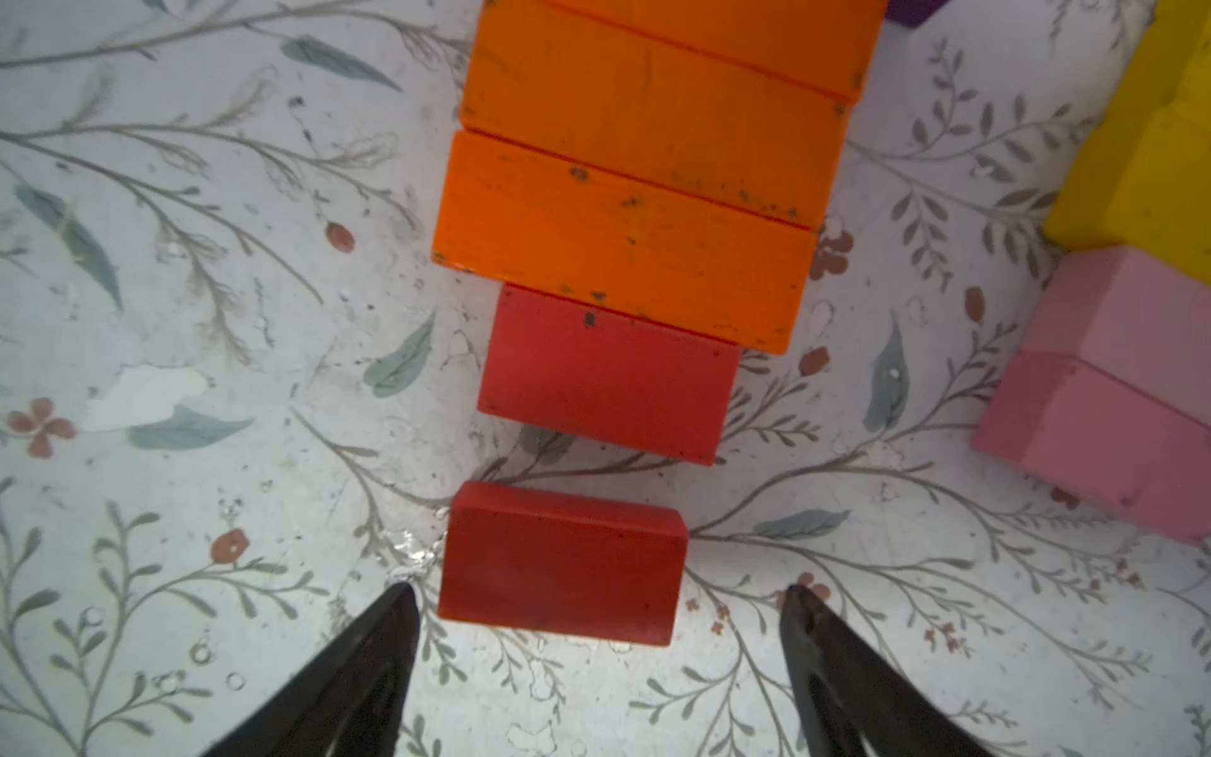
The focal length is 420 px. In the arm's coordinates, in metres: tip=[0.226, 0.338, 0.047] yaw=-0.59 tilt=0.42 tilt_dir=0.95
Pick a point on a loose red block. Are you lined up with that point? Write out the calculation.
Loose red block: at (563, 563)
Spot straight below the gripper: (602, 582)
Offset right in the image ≈ -0.009 m
Offset up in the image ≈ 0.005 m
Image right, in the arm's axes = (cos(yaw), sin(yaw)) = (cos(-0.59), sin(-0.59)) = (0.831, -0.556)
Image up, in the arm's axes = (-sin(yaw), cos(yaw)) = (0.556, 0.831)
Move = offset right · image right + offset up · image up = -0.009 · (0.831, -0.556) + 0.005 · (0.556, 0.831) = (-0.005, 0.009) m
New position = tip + move = (0.226, 0.338) + (-0.005, 0.009) = (0.221, 0.347) m
Distance to move = √((-0.005)² + 0.009²) = 0.010 m
Lined up (within 0.02 m)? 0.010 < 0.02, so yes
